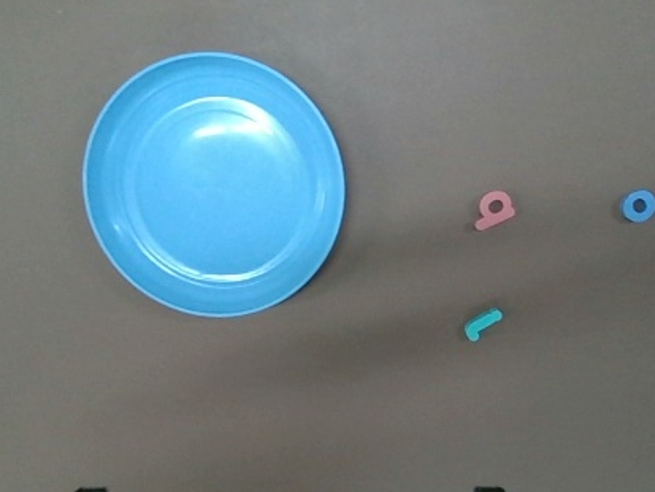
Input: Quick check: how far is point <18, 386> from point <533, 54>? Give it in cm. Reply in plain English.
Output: It's about 50.1 cm.
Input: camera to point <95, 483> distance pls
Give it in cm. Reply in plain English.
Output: That's 54.0 cm.
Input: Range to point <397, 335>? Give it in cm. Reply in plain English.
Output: Around 50.5 cm.
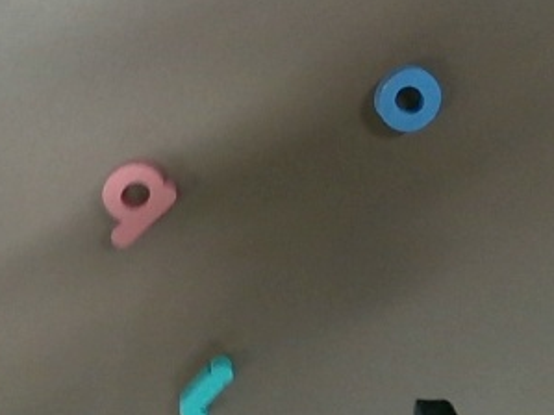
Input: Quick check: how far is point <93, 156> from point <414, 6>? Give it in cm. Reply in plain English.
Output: It's about 13.6 cm.
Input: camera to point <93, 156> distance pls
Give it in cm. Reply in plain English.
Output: That's 27.5 cm.
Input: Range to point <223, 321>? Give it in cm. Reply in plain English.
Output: Around 30.8 cm.
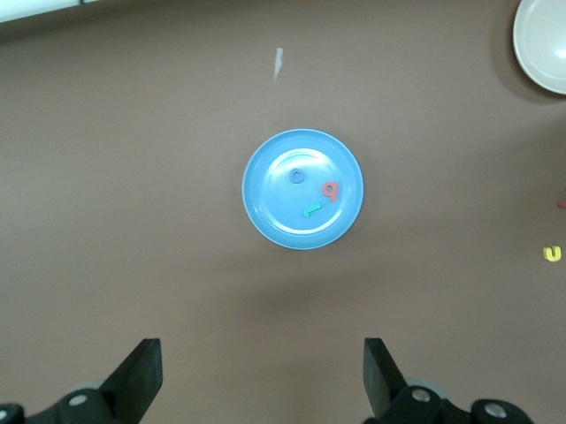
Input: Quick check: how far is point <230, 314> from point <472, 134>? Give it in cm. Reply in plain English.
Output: It's about 51.8 cm.
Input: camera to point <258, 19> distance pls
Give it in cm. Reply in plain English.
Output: That's 55.6 cm.
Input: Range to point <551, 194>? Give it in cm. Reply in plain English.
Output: Around 56.9 cm.
